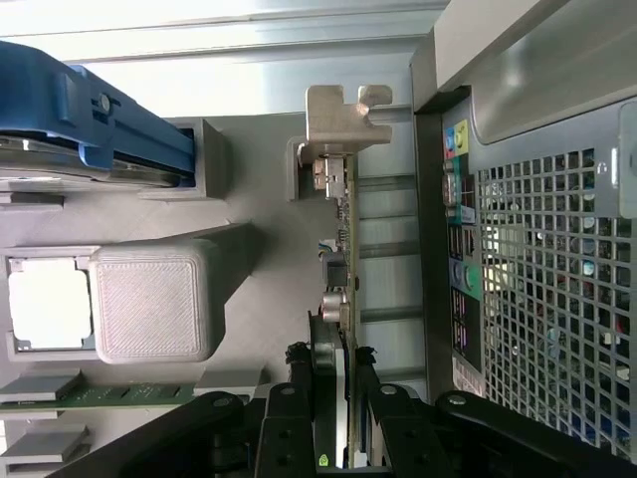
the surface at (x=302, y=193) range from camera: 19.6 cm
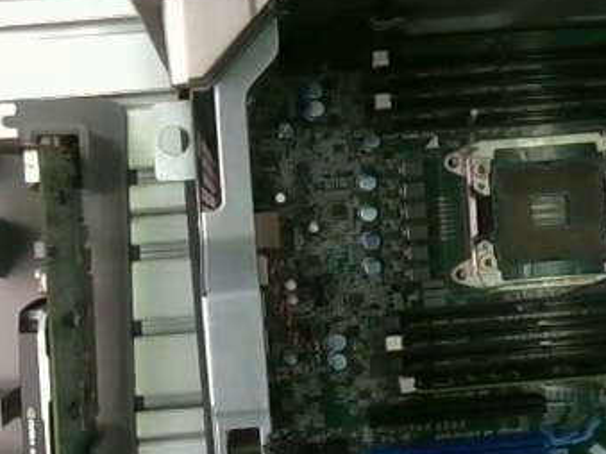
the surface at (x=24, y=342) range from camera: 28.3 cm
